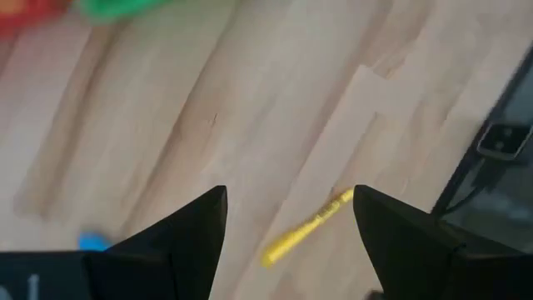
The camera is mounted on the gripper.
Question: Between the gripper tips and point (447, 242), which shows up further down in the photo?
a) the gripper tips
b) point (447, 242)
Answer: b)

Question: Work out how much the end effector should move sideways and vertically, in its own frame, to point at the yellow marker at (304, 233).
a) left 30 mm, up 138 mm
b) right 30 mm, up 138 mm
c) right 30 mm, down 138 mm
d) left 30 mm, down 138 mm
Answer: c)

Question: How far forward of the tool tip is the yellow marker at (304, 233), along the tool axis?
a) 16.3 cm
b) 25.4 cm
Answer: a)

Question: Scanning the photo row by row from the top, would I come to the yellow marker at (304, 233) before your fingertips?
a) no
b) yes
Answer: a)

